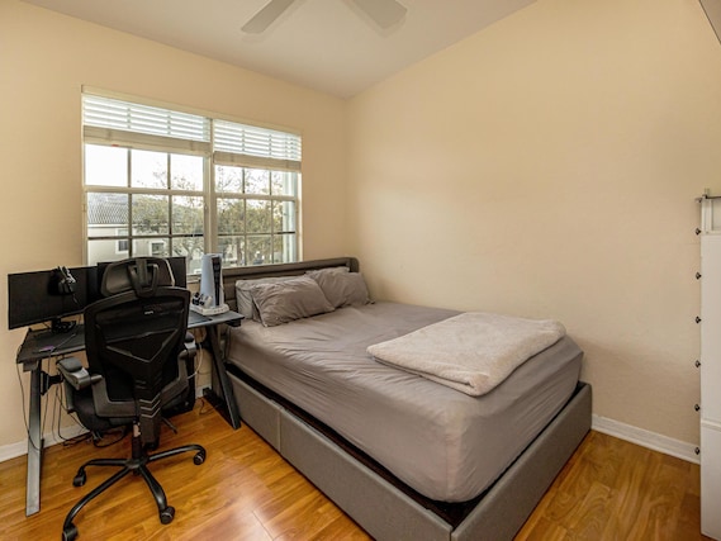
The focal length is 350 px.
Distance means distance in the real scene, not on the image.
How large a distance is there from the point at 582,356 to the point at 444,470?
5.13 ft

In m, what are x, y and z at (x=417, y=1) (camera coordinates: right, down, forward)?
(0.38, -1.82, 2.40)

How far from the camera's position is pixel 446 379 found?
158cm

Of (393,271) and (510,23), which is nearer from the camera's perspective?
(510,23)

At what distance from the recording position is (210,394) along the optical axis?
118 inches

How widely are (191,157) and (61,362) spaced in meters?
1.94

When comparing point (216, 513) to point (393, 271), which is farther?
point (393, 271)

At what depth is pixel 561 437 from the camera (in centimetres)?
198

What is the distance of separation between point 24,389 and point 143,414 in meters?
1.27

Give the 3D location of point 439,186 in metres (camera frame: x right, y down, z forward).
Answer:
(0.72, -0.77, 3.25)

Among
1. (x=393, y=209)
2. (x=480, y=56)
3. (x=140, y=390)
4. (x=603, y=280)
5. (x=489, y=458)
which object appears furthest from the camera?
(x=393, y=209)

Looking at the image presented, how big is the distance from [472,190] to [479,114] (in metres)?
0.61

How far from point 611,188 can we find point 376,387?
2001 mm

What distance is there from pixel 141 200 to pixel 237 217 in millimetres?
805

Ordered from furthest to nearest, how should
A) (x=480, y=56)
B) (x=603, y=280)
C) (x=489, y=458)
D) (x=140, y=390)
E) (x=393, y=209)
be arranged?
1. (x=393, y=209)
2. (x=480, y=56)
3. (x=603, y=280)
4. (x=140, y=390)
5. (x=489, y=458)

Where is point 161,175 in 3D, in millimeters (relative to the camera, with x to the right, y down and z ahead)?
(-1640, -781, 2879)

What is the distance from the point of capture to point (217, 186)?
10.4 feet

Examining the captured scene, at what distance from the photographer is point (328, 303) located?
10.5 feet

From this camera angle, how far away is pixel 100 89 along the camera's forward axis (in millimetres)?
2516

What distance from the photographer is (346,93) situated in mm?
3928

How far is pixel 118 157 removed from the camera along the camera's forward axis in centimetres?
267

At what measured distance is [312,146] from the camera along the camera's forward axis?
3.83 m

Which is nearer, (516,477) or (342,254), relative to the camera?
(516,477)
